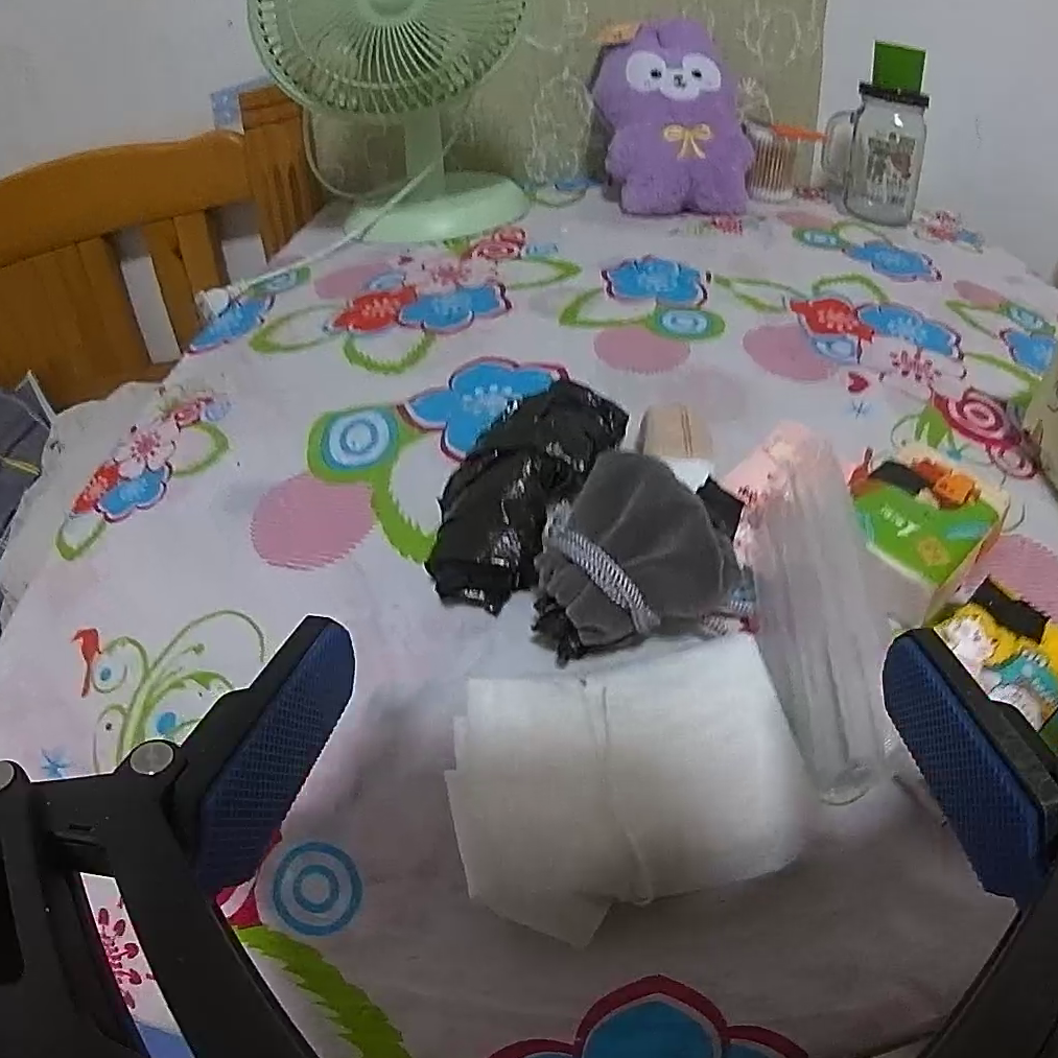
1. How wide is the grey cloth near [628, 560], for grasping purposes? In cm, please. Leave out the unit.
5.4
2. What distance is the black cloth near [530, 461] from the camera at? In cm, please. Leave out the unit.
22.4
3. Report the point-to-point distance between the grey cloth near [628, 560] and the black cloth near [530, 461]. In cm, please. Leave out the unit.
6.1
